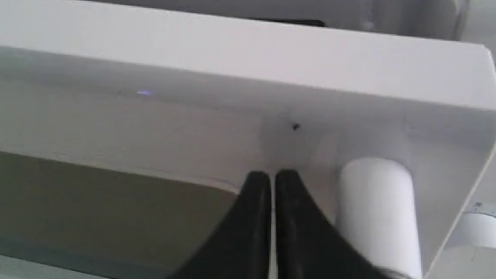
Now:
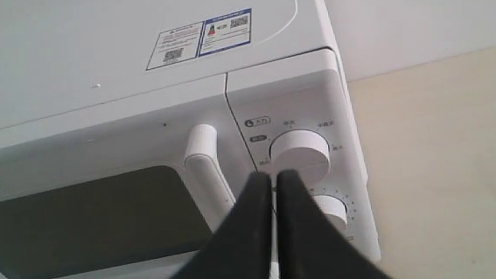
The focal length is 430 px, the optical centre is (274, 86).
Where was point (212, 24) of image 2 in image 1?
out of view
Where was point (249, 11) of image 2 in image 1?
out of view
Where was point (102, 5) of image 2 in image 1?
out of view
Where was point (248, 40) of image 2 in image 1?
out of view
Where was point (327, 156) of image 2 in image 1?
out of view
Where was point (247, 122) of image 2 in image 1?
hidden
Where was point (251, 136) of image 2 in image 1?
hidden
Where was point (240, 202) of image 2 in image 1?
on the gripper
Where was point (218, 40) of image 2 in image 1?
out of view
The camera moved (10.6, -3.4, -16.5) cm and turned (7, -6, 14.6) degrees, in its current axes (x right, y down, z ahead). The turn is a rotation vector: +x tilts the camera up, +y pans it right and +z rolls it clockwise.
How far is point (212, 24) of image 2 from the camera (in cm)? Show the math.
In image 1: out of view, so can't triangulate
Estimated depth ≈ 39.5 cm
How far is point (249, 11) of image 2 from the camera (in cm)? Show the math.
In image 1: out of view, so can't triangulate
Estimated depth ≈ 39.5 cm
